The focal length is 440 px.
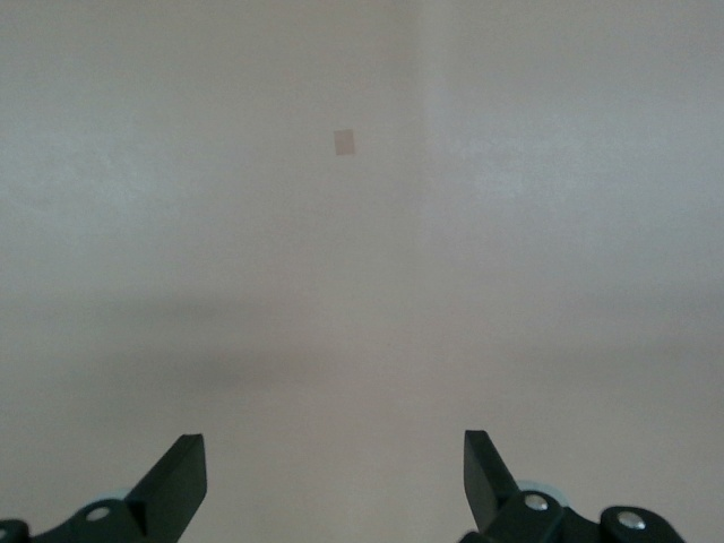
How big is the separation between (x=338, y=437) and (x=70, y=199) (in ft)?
1.501

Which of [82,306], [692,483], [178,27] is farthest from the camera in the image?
[692,483]

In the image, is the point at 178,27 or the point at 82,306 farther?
the point at 82,306

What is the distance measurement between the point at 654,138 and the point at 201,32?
572 mm

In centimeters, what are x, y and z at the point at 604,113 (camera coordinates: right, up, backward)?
(29.7, 20.2, -54.1)

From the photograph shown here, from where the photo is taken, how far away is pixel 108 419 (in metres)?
0.577

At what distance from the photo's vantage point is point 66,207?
0.544 metres

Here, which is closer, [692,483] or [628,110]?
[628,110]

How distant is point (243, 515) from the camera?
597 millimetres

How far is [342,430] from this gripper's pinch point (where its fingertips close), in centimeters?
44.5

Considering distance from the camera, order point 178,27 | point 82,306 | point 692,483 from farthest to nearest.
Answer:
point 692,483 → point 82,306 → point 178,27

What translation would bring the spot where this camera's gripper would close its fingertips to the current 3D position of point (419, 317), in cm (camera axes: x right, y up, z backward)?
(8.0, 0.9, -40.4)

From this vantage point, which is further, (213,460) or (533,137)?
(213,460)

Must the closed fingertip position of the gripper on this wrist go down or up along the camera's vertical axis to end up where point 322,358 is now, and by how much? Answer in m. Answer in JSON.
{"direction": "down", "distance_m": 0.044}

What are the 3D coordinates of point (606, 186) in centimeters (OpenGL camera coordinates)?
(30.6, 11.4, -55.1)

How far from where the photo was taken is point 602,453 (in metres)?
0.593

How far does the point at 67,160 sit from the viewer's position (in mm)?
537

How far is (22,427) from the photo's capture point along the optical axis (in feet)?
1.889

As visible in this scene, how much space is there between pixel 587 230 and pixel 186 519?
1.837ft

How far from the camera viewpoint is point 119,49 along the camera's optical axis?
0.523 meters

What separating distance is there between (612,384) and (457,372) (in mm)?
210

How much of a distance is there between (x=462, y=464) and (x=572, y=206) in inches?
14.59

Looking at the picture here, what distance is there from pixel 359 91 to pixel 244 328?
33.0 centimetres

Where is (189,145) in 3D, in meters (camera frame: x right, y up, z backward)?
(-0.217, 0.162, -0.538)

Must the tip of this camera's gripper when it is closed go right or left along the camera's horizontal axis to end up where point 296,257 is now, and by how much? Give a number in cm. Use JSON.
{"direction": "left", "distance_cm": 7.6}

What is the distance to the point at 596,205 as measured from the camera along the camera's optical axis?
1.817 ft

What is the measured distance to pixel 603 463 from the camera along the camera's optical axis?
59.5 centimetres
